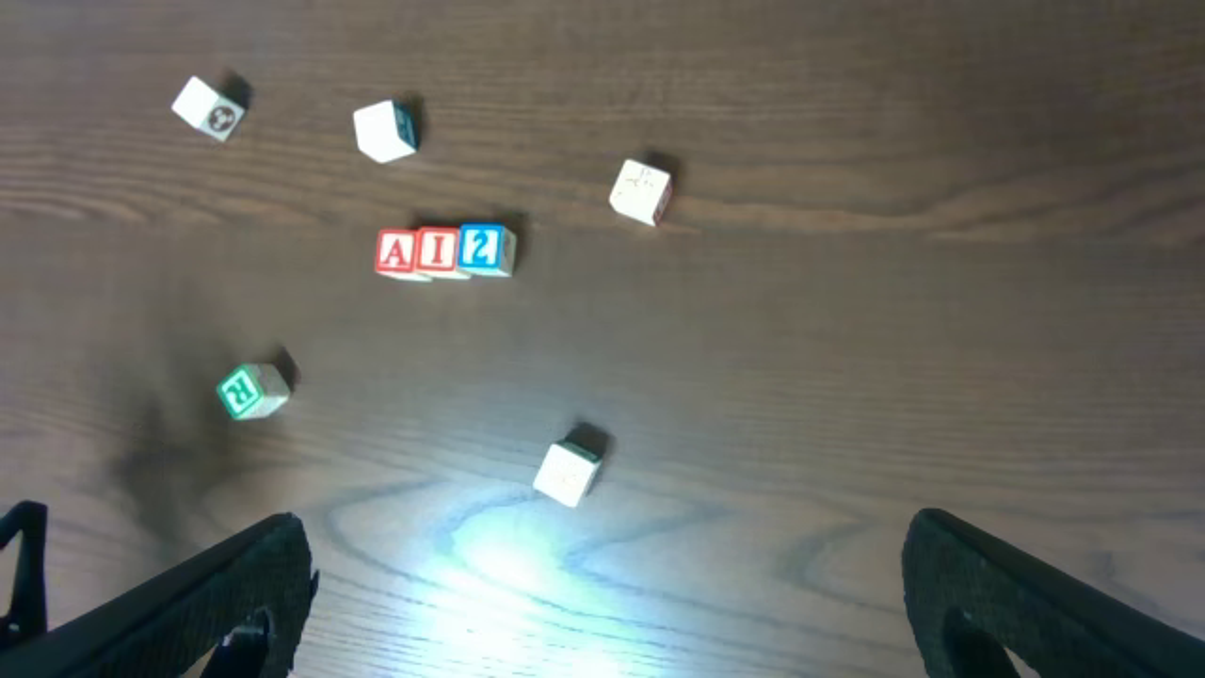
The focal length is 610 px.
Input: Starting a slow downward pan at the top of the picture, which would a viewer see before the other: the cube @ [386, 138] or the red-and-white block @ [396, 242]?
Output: the cube
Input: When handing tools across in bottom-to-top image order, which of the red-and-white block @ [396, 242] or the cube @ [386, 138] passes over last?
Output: the cube
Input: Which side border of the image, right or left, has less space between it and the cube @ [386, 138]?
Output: left
